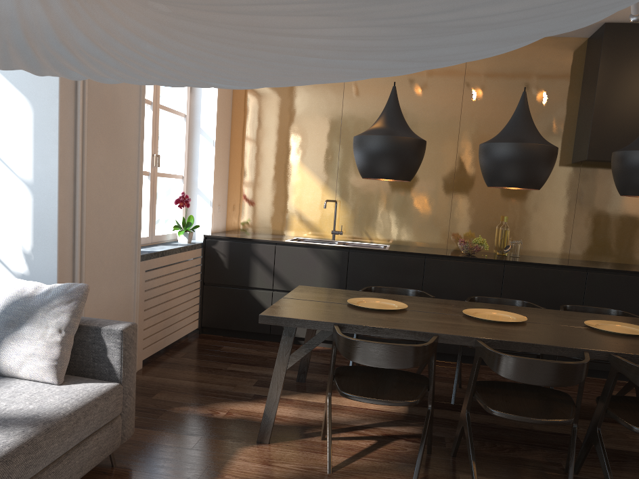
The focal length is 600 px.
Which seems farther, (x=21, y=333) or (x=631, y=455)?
(x=631, y=455)

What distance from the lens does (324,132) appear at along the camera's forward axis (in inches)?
224

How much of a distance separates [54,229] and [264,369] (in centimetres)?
189

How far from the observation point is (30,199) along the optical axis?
309 centimetres

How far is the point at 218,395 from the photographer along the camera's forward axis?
373 cm

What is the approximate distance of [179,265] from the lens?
473 cm

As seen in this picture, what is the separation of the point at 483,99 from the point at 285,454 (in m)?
3.78

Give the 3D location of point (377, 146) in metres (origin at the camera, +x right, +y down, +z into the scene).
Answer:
(0.31, -0.50, 3.25)

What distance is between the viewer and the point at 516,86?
5.40 m

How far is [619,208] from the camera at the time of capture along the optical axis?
533 centimetres

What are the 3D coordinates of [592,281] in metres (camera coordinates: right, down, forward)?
(2.15, 0.33, 4.73)

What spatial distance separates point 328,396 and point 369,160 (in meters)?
1.28

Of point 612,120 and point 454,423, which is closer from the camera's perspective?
point 454,423

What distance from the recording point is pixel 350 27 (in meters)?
0.53

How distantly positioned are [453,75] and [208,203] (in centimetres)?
248

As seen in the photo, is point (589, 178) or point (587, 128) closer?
point (587, 128)

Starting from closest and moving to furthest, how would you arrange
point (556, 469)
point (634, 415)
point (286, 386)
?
point (634, 415) < point (556, 469) < point (286, 386)

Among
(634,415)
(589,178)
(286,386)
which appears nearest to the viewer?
(634,415)

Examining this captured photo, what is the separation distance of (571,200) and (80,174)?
13.6 feet

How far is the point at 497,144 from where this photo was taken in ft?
10.5

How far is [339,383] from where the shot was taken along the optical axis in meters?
2.88

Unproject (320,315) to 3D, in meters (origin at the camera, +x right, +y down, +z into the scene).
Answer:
(0.01, 0.40, 3.11)

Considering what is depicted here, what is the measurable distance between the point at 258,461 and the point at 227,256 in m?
2.56
